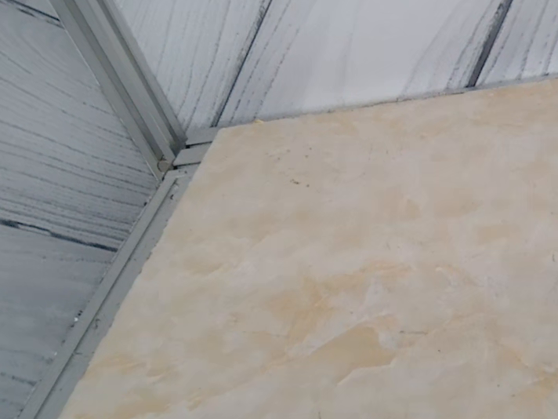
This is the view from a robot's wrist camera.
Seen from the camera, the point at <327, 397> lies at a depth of 9.0in.
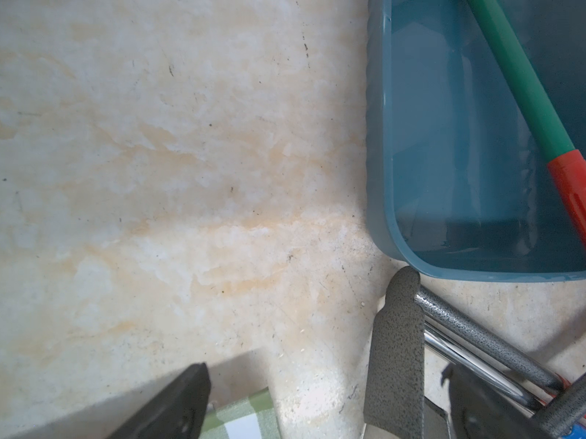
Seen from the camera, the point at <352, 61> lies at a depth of 10.0in.
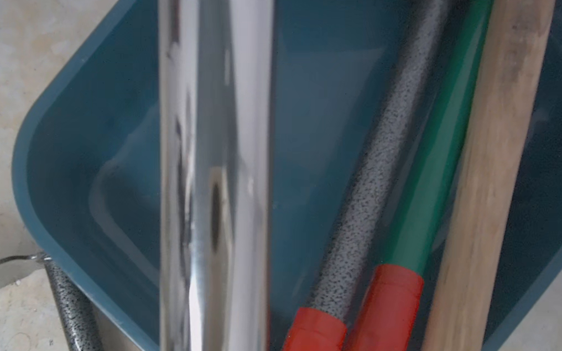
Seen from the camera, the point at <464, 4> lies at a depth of 10.1in.
